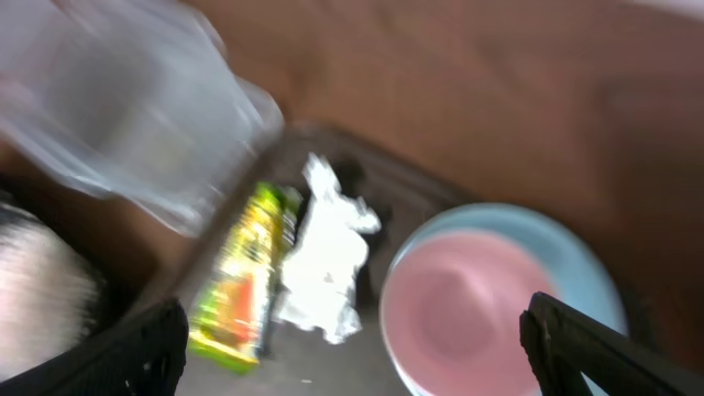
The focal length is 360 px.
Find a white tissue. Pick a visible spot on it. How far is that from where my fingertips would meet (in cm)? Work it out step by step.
Where the fingertips would meet: at (348, 327), depth ~ 9.5 cm
White tissue: at (323, 263), depth ~ 24.7 cm
Ahead = object depth - fingertip depth = 24.7 - 9.5 = 15.2 cm
Right of the fingertips ~ -1.7 cm
Down from the fingertips ~ 1.2 cm
Straight-line distance = sqrt(ahead**2 + right**2 + down**2) = sqrt(15.2**2 + (-1.7)**2 + 1.2**2) = 15.3 cm
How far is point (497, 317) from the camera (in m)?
0.225
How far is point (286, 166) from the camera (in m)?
0.304
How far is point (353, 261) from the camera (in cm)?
24.4
